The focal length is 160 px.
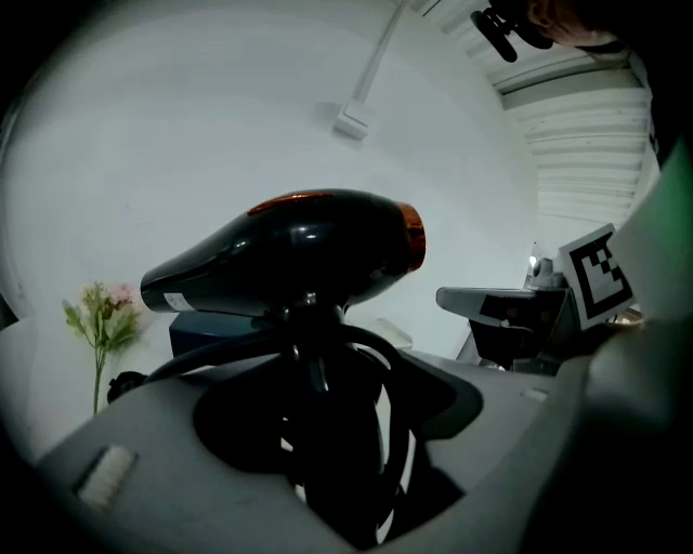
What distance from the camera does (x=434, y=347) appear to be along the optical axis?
2.397 feet

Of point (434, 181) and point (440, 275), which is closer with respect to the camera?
point (434, 181)

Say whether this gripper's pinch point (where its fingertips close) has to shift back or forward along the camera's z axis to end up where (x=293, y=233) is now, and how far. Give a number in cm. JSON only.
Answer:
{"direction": "back", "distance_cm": 3.4}

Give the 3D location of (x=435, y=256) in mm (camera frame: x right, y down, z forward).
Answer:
(331, -70, 561)

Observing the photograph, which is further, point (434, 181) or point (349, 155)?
point (434, 181)

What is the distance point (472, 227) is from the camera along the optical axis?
1.987 feet

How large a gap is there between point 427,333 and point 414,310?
0.184 meters

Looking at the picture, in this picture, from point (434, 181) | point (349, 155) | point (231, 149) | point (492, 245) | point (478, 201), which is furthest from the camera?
point (492, 245)

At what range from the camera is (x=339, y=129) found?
1.093 ft

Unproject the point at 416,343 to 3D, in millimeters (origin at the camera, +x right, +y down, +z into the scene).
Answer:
(307, 299, 658)

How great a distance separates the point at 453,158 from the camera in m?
0.476

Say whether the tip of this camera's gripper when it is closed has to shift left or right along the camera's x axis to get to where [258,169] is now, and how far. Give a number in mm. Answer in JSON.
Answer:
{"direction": "left", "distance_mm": 205}

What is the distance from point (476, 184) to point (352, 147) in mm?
600

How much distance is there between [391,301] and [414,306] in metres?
0.117

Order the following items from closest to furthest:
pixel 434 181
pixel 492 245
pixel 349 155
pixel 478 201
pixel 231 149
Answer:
1. pixel 231 149
2. pixel 349 155
3. pixel 434 181
4. pixel 478 201
5. pixel 492 245

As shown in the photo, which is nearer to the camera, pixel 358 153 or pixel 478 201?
pixel 358 153

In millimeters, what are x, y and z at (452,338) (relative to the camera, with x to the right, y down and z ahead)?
(577, 342, 772)

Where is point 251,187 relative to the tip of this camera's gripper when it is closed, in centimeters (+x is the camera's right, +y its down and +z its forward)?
(-21.9, -25.0, 19.8)

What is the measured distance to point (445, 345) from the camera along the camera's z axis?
77.0cm

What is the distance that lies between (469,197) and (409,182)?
13.60 inches

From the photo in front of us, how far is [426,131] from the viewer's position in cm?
41.1

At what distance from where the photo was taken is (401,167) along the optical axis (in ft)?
1.375

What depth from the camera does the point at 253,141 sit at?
277 millimetres

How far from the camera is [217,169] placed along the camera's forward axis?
0.266 meters

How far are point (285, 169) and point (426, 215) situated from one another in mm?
443

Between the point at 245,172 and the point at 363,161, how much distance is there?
291 millimetres

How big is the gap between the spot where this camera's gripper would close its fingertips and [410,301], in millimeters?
515
